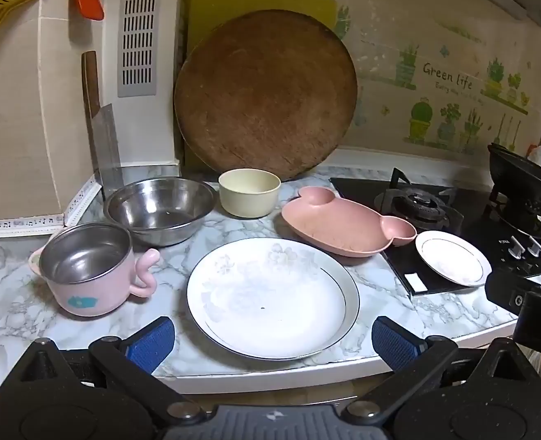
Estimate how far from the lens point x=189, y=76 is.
approx. 52.2 cm
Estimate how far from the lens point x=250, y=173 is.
approx. 61.1 cm
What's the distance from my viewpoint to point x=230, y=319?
approx. 34.2 cm
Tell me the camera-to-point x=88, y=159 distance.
approx. 48.1 cm
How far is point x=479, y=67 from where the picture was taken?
approx. 72.3 cm
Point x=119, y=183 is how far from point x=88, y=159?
approx. 11.3 cm
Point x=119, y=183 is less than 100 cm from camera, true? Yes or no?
yes
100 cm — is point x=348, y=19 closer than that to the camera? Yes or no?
yes
